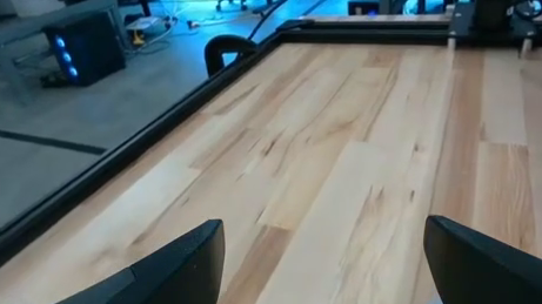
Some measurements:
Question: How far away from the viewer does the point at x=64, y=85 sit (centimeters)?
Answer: 332.0

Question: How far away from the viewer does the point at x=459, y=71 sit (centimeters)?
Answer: 52.7

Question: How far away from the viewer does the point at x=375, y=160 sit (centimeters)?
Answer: 37.8

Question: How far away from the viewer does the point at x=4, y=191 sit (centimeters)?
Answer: 200.3

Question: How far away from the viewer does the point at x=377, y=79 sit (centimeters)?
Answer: 54.2

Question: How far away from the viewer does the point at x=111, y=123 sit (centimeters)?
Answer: 252.8

